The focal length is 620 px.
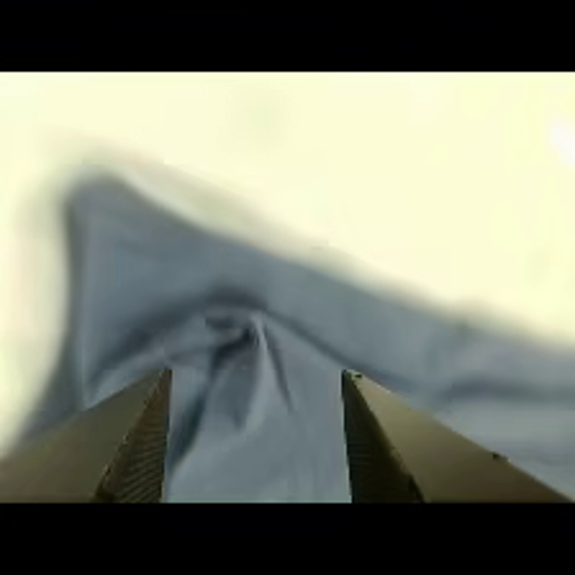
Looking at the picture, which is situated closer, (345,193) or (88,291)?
(88,291)

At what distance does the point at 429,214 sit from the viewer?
1.314ft

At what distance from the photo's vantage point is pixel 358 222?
1.189 feet

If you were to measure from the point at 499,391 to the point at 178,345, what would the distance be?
304mm

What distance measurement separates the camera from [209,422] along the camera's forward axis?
0.33 m

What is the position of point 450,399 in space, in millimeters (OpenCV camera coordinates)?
(136, 76, 459)

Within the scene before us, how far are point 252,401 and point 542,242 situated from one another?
0.954 ft

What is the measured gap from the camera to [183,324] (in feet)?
1.00

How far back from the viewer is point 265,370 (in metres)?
0.35

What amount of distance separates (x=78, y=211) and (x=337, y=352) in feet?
0.60

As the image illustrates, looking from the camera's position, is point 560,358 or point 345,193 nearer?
point 345,193

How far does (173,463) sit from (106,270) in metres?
0.11

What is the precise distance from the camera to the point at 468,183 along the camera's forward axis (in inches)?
16.40

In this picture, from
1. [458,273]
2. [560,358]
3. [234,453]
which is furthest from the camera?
[560,358]

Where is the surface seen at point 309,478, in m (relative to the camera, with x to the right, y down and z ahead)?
(0.026, 0.113, 0.383)

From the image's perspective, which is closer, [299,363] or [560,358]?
[299,363]

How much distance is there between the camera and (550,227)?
49.5 centimetres

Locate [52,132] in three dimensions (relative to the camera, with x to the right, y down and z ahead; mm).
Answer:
(-85, -65, 244)

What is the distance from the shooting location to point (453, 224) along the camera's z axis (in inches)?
16.45

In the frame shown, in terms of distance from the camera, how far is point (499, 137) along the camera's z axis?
0.42m

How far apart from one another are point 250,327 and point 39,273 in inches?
4.58

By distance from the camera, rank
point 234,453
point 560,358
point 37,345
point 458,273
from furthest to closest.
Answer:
point 560,358
point 458,273
point 234,453
point 37,345

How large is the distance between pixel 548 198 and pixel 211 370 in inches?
12.49
